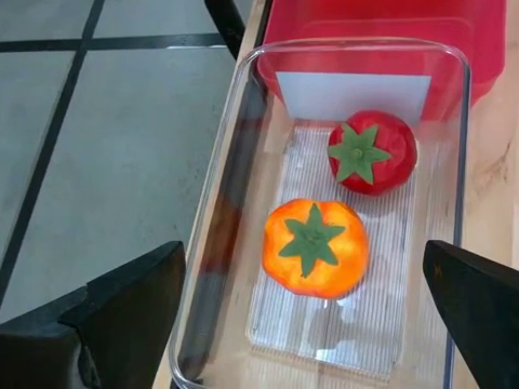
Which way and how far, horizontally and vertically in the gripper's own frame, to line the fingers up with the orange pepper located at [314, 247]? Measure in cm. Right 1.8 cm, down 6.0 cm
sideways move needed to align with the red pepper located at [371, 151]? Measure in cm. Right 6.0 cm
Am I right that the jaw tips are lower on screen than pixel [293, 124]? Yes
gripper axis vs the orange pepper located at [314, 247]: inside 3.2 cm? No
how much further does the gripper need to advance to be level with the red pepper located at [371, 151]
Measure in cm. 14.9 cm
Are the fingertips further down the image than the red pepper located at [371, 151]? Yes
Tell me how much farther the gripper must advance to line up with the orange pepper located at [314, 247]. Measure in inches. 4.7 in
